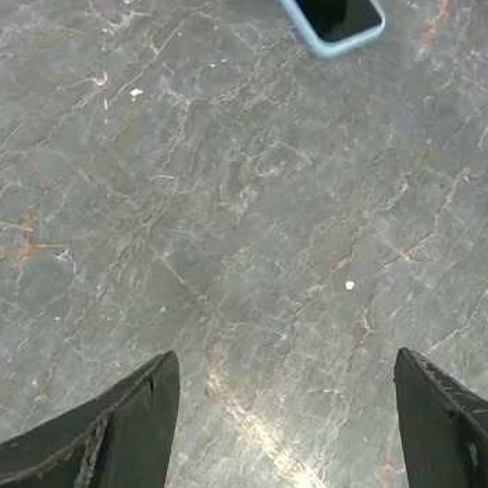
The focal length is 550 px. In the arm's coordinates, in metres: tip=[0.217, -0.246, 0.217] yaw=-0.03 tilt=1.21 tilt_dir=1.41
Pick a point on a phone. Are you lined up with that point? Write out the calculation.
Phone: at (332, 9)
Where the gripper would land if lowered vertically: (177, 422)
Gap right in the picture ≈ 0.102 m
Gap up in the picture ≈ 0.335 m
Picture right, in the arm's axes = (cos(yaw), sin(yaw)) = (cos(-0.03), sin(-0.03)) = (1.000, -0.030)
Picture up, in the arm's axes = (-sin(yaw), cos(yaw)) = (0.030, 1.000)
Move = gap right · picture right + gap up · picture up = 0.102 · (1.000, -0.030) + 0.335 · (0.030, 1.000) = (0.112, 0.332) m
Goal = tip + move = (0.217, -0.246) + (0.112, 0.332) = (0.329, 0.086) m
Distance to move = √(0.112² + 0.332²) = 0.350 m
Lined up (within 0.02 m)? 0.350 ≥ 0.02, so no
